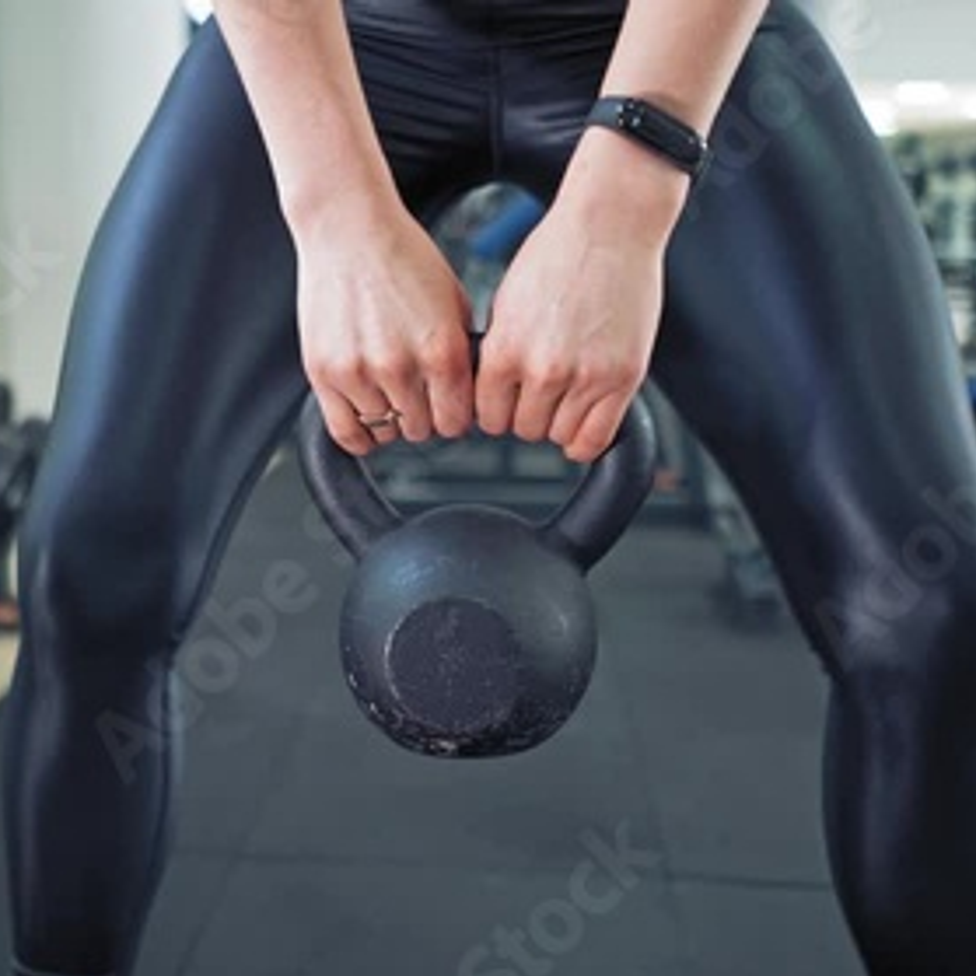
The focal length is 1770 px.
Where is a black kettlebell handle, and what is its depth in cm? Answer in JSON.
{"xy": [557, 533], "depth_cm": 97.8}
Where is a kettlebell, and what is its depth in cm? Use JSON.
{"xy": [474, 599], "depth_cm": 91.7}
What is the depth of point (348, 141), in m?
0.990
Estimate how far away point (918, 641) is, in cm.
100.3
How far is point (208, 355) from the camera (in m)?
1.073
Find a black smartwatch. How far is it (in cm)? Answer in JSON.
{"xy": [655, 131], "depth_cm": 95.9}
